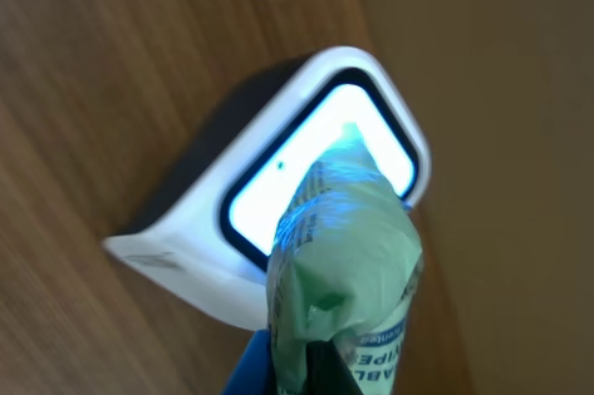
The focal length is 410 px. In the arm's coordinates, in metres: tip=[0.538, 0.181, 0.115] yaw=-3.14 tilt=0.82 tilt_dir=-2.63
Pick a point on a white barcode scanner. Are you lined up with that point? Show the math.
White barcode scanner: at (194, 243)
Spot straight below the gripper: (108, 262)
Error right in the picture ≈ 0.011 m
Error up in the picture ≈ 0.015 m
Picture right, in the arm's axes = (cos(yaw), sin(yaw)) = (cos(-3.14), sin(-3.14)) = (-1.000, -0.002)
Picture up, in the arm's axes = (-sin(yaw), cos(yaw)) = (0.002, -1.000)
Move = error right × picture right + error up × picture up = 0.011 × (-1.000, -0.002) + 0.015 × (0.002, -1.000) = (-0.011, -0.015) m
Target = tip + move = (0.538, 0.181) + (-0.011, -0.015) = (0.527, 0.166) m
Distance to move = √((-0.011)² + (-0.015)²) = 0.019 m
Lined up (within 0.02 m)? 0.019 < 0.02, so yes
